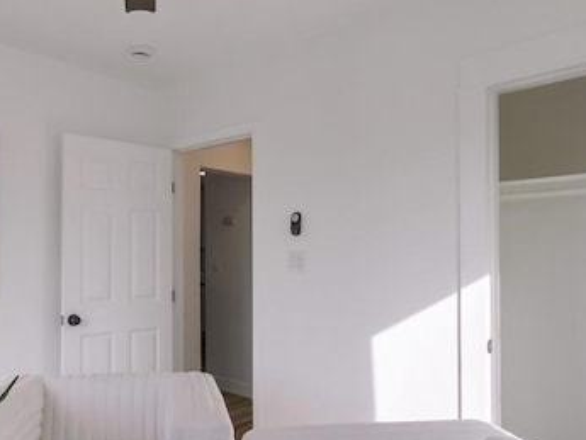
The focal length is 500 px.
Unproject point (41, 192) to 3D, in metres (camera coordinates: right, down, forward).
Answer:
(-1.55, -0.17, 2.92)

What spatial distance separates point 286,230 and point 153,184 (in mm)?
1080

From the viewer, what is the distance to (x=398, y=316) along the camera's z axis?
246 cm

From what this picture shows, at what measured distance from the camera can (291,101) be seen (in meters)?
2.94

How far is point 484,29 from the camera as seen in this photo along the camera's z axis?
92.7 inches

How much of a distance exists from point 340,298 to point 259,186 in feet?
2.77

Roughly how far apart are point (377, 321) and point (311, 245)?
0.54 meters

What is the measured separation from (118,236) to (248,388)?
2328 mm

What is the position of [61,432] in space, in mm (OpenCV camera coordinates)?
(-921, 846, 1864)

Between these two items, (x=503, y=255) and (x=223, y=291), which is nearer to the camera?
(x=503, y=255)

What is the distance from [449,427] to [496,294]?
3.16 ft

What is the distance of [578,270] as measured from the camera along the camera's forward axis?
2790mm

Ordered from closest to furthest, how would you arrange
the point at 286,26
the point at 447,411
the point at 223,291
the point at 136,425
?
the point at 136,425 < the point at 447,411 < the point at 286,26 < the point at 223,291

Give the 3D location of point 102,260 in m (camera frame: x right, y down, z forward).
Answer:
(-1.21, 0.26, 3.05)

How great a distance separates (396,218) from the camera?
251cm

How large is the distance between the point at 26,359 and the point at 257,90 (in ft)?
6.96

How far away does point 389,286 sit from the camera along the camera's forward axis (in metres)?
2.50

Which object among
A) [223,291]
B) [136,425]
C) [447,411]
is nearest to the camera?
[136,425]

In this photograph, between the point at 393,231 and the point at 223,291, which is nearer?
the point at 393,231

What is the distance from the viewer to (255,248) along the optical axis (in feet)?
9.87

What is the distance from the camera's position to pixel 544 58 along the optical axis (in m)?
2.17

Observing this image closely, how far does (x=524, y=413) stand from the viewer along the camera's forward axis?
2.88 meters

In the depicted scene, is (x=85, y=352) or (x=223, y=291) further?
(x=223, y=291)
